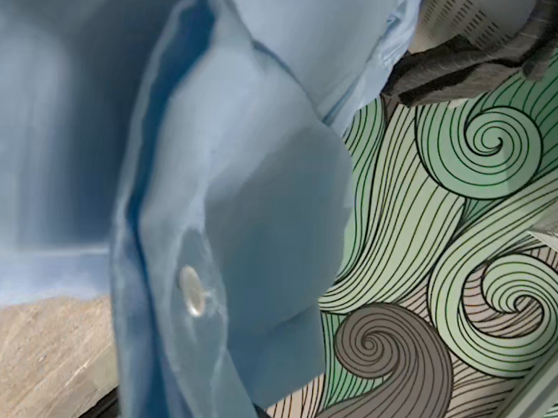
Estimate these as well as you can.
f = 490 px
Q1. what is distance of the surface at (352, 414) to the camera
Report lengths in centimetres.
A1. 83.3

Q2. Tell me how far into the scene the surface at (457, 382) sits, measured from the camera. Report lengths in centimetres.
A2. 83.2

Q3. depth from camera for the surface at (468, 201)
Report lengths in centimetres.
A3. 84.1

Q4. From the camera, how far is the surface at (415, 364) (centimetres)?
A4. 83.4

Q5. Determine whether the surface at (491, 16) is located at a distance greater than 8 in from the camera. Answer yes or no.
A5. yes

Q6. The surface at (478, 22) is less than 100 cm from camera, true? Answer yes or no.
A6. yes

